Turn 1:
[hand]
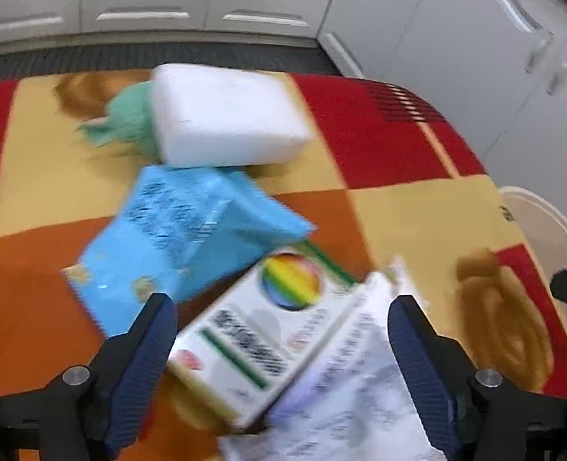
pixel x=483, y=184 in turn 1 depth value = 345mm
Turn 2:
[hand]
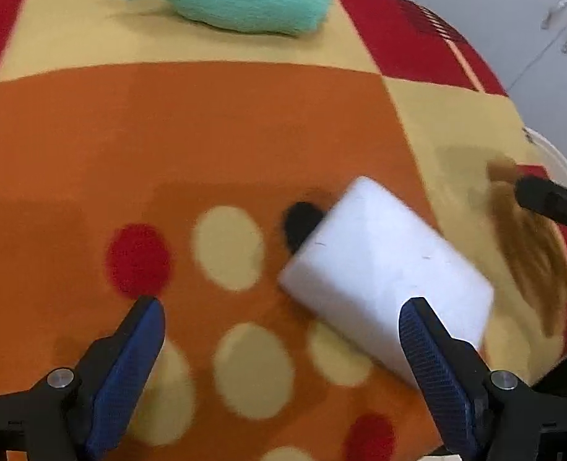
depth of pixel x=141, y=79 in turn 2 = 187mm
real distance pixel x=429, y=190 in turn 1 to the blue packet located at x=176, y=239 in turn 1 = 226mm
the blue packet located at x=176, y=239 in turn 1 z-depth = 180mm
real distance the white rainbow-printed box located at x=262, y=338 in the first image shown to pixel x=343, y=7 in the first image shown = 1372mm
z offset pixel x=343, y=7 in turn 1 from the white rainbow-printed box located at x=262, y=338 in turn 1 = 1040mm
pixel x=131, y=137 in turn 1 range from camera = 218mm
